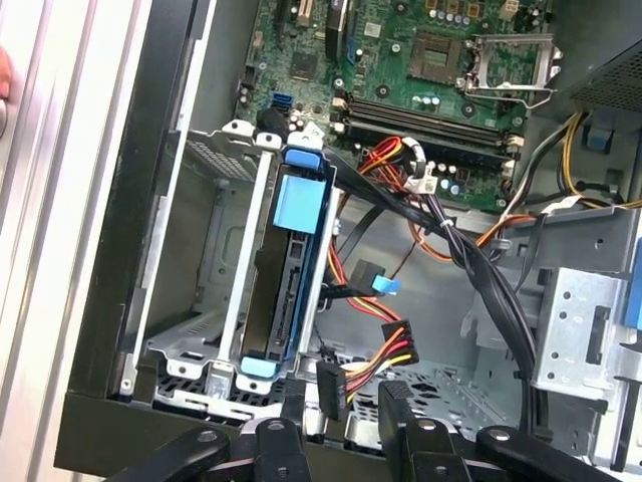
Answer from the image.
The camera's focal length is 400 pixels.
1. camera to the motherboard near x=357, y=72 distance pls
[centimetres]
34.0 centimetres
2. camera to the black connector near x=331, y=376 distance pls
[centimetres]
17.4 centimetres
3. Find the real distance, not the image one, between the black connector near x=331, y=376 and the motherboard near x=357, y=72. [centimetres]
26.5 centimetres
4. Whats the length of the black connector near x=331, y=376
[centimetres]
2.6 centimetres
